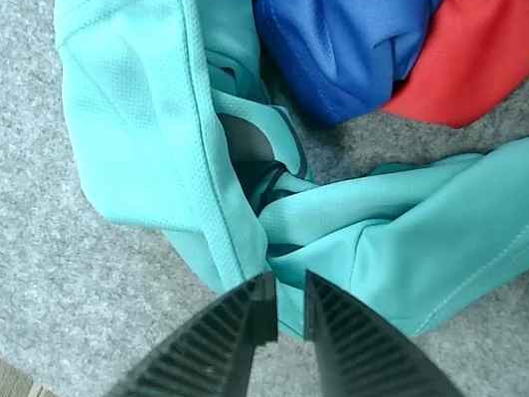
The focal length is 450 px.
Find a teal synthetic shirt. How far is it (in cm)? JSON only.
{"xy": [185, 153], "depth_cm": 14.9}
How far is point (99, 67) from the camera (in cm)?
16.6
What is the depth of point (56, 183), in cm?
24.6
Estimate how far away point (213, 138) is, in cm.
14.9
